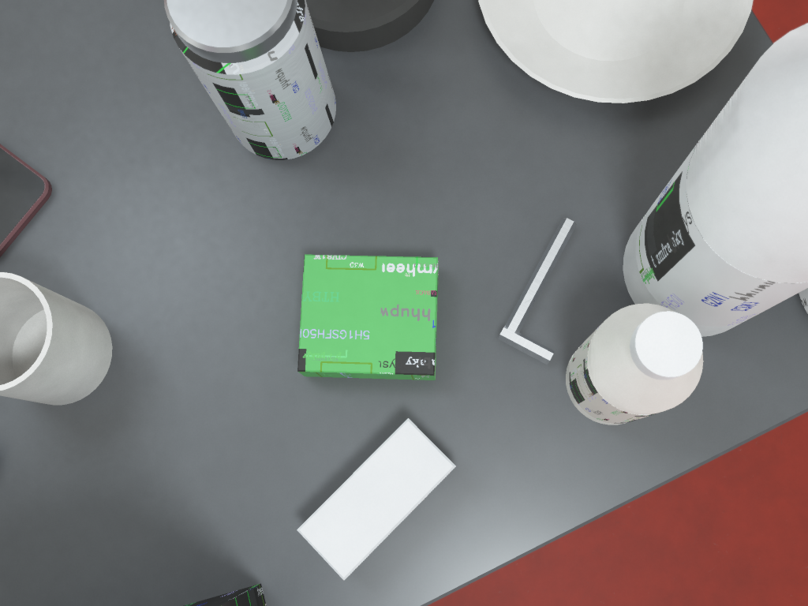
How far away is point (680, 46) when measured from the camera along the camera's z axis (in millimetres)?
577

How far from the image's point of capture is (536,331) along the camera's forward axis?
1.821ft

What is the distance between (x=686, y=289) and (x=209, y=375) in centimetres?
29.3

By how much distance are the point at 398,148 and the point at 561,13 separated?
0.467 feet

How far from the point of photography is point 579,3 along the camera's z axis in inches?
23.31

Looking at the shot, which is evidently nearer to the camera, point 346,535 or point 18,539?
point 346,535

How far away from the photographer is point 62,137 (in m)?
0.598

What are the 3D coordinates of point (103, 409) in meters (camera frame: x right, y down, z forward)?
(-0.190, 0.067, 0.560)

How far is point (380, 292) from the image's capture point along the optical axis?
536mm

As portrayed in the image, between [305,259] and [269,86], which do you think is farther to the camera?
[305,259]

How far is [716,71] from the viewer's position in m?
0.582

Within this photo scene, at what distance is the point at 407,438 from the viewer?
0.512 m

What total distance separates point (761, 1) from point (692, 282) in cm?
131.3

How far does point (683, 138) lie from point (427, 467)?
27.1 cm

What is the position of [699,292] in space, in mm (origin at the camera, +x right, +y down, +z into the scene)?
(152, -5, 455)

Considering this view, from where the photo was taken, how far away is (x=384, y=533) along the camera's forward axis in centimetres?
50.2

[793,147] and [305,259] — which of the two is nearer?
[793,147]
